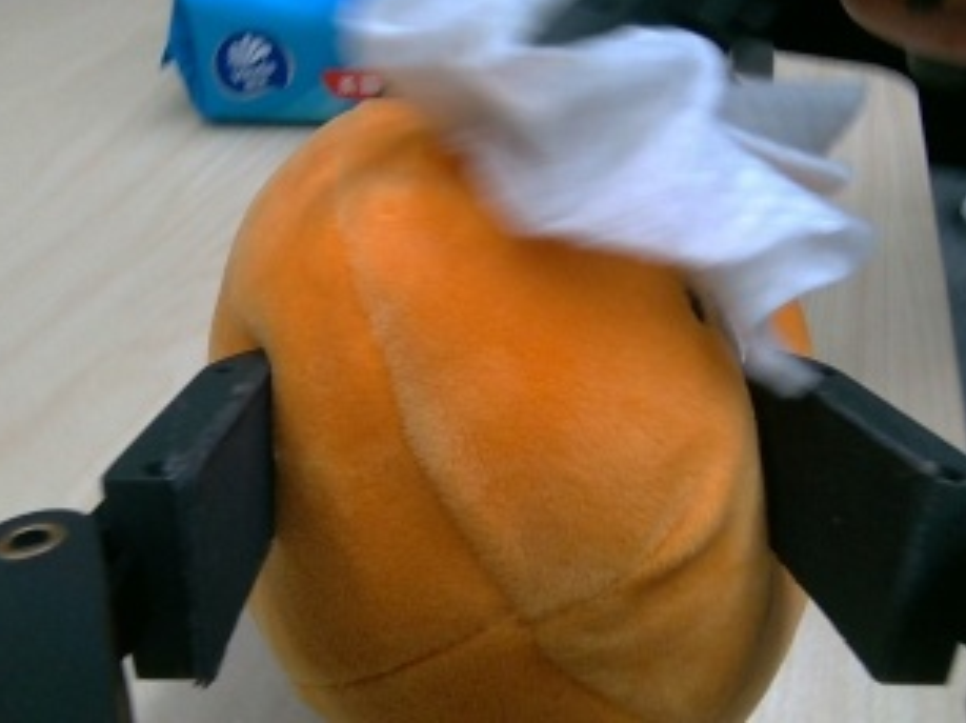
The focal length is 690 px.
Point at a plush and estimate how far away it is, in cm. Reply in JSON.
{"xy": [522, 573], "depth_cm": 7.1}
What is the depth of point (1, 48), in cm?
38.8
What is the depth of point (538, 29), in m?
0.081
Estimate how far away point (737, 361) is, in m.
0.082
